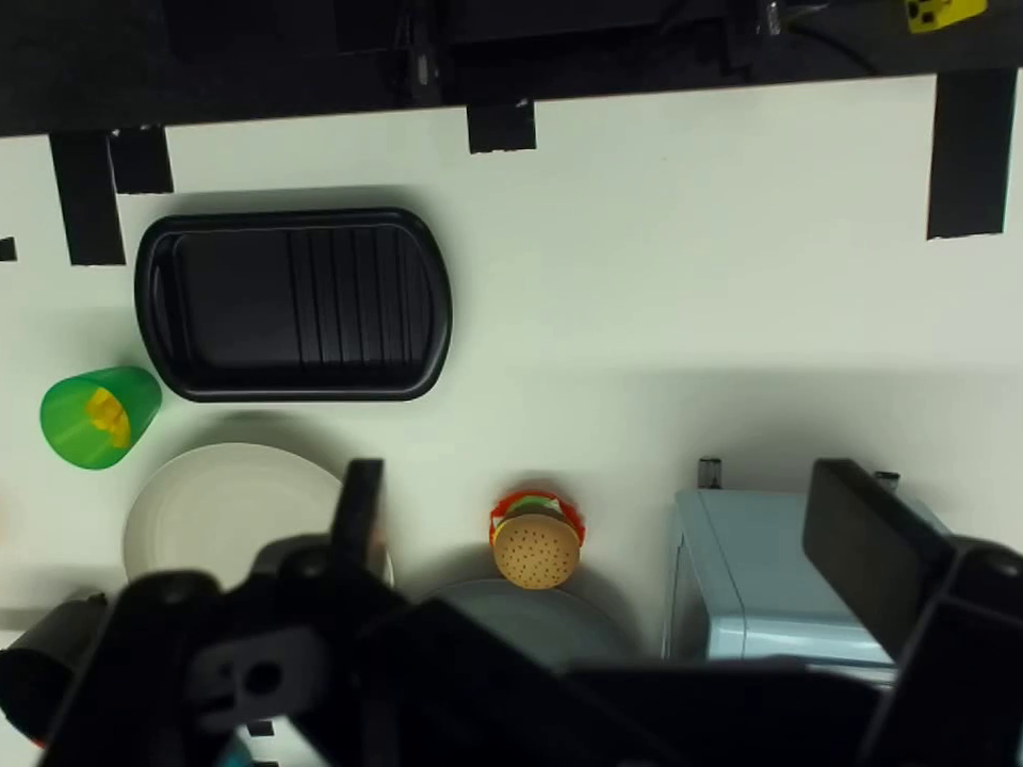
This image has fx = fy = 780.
Depth-wise, the pale plate or the white table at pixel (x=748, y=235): which comes first?
white table

Is the black ribbed tray's width under 8 cm? Return a boolean.
False

Estimate how far from the lens the burger is. Answer in cm. Number only.
61.9

Depth of the black ribbed tray from the viewer in cm? Number only.
63.9

wondering how long the black ribbed tray is
Answer in cm. Number only.
25.6

